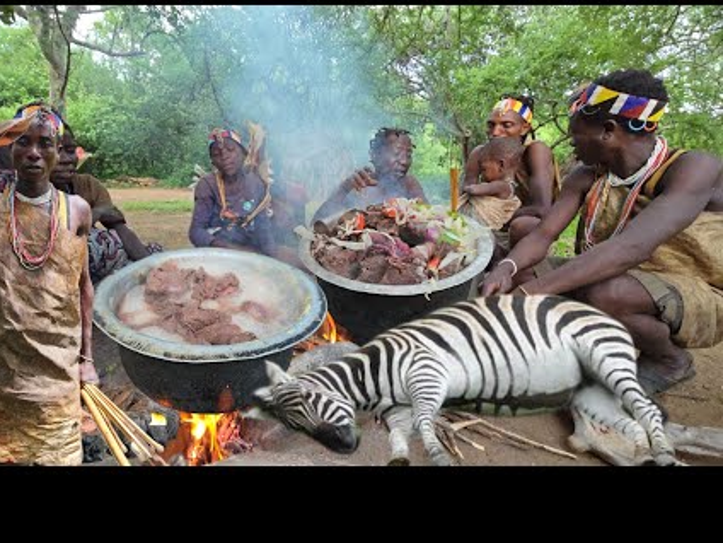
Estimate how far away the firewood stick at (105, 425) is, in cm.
232.4
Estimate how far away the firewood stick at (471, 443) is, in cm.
233.4
